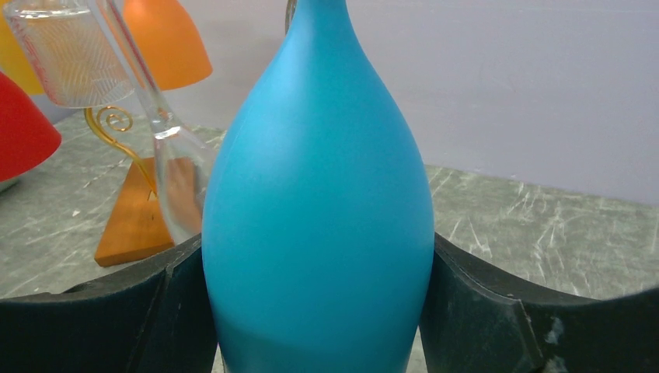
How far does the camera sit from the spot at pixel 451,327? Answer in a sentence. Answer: In camera coordinates, the spot at pixel 451,327 has a depth of 9.1 cm.
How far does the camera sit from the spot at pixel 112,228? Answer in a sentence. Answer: In camera coordinates, the spot at pixel 112,228 has a depth of 45.2 cm.
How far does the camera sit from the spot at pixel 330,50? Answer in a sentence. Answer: In camera coordinates, the spot at pixel 330,50 has a depth of 7.7 cm.
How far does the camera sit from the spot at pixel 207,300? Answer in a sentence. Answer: In camera coordinates, the spot at pixel 207,300 has a depth of 11.0 cm.
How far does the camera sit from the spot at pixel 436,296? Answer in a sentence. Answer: In camera coordinates, the spot at pixel 436,296 has a depth of 10.4 cm.
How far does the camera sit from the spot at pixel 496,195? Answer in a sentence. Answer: In camera coordinates, the spot at pixel 496,195 has a depth of 47.2 cm.
